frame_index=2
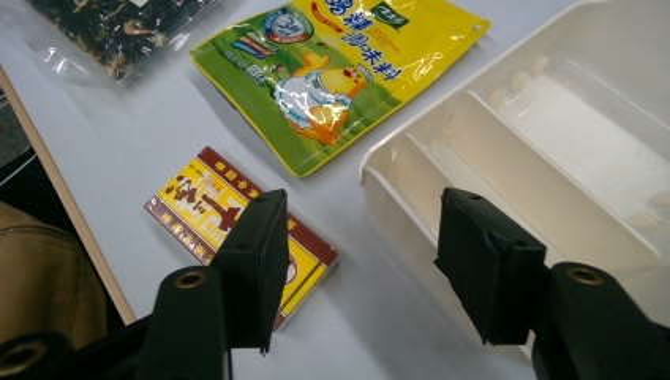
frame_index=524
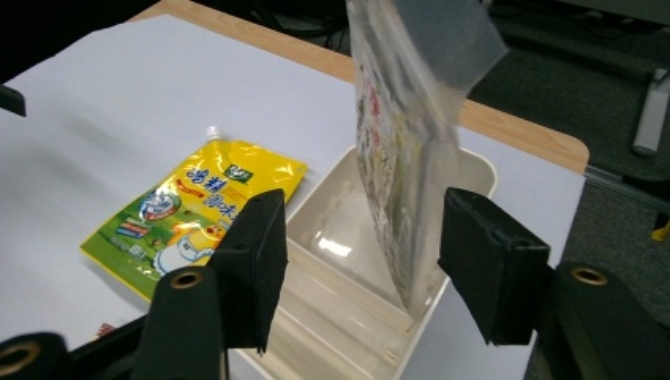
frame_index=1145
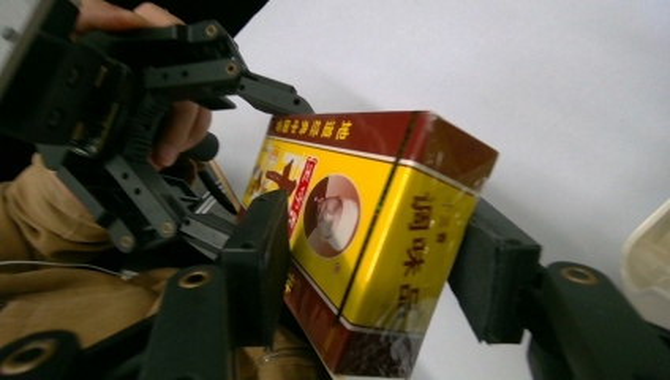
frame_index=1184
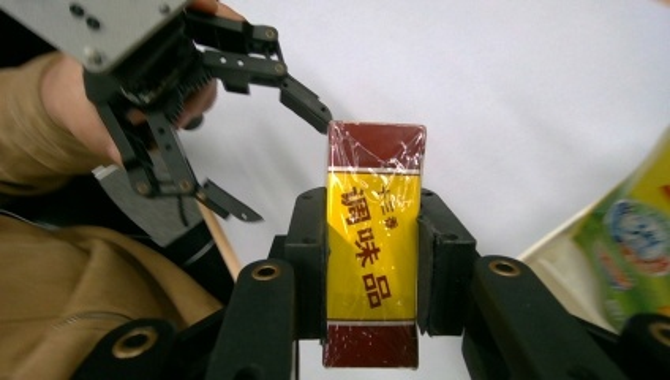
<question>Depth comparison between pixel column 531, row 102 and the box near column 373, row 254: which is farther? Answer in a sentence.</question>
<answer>Pixel column 531, row 102 is deeper.</answer>
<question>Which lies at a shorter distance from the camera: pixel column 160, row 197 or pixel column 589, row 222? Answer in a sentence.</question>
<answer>Pretty sure it's pixel column 160, row 197.</answer>
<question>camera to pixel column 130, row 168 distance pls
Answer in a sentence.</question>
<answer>It's 189 mm away.</answer>
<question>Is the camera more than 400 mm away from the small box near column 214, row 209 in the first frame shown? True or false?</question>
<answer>false</answer>
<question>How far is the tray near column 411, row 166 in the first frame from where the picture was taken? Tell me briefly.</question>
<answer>Approximately 213 mm.</answer>
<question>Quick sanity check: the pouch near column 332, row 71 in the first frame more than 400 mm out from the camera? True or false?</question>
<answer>false</answer>
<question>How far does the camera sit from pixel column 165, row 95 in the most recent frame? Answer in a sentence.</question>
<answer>I'd estimate 194 mm.</answer>
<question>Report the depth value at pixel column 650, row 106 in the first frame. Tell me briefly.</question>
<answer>Estimated at 245 mm.</answer>
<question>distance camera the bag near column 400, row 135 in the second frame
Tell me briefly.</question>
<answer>Around 176 mm.</answer>
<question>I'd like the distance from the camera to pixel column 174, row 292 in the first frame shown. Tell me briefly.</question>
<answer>Close to 64 mm.</answer>
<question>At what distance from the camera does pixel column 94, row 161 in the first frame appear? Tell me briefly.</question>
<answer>266 mm.</answer>
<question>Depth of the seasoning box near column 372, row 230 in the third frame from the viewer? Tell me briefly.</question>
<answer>Somewhere near 85 mm.</answer>
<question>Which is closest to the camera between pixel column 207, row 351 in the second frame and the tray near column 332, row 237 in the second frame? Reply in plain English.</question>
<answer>Pixel column 207, row 351 in the second frame, by the look of it.</answer>
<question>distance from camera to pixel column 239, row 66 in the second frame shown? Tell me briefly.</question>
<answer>Looks like 527 mm.</answer>
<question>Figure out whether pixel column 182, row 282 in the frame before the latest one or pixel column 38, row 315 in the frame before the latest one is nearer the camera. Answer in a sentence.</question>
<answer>Pixel column 182, row 282 in the frame before the latest one is nearer the lens.</answer>
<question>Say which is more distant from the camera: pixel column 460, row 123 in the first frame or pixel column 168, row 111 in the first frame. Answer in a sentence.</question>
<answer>Pixel column 168, row 111 in the first frame lies farther out.</answer>
